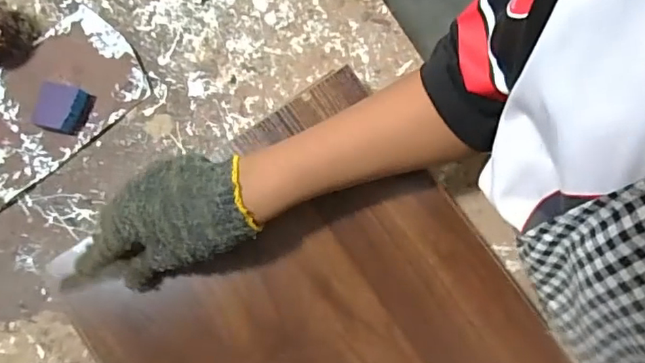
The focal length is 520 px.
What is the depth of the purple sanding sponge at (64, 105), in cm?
51.9
